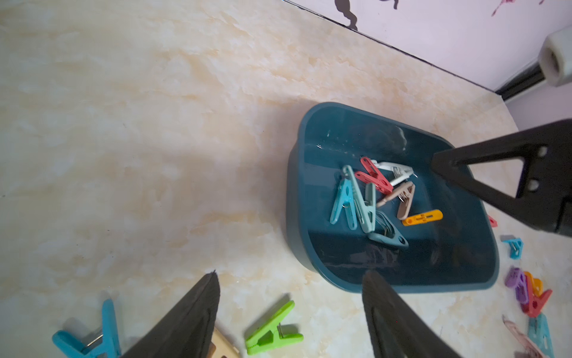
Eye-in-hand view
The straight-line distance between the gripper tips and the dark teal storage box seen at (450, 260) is 26 cm.
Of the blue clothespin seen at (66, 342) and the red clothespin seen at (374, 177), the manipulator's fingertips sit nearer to the blue clothespin.
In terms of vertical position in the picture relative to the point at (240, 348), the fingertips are further up.
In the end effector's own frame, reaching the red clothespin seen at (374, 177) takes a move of 12 cm to the right, 4 cm down and 18 cm forward.
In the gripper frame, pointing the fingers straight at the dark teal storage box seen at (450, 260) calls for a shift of 21 cm to the right and 12 cm down.
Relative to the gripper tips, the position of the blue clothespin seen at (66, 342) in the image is lower.
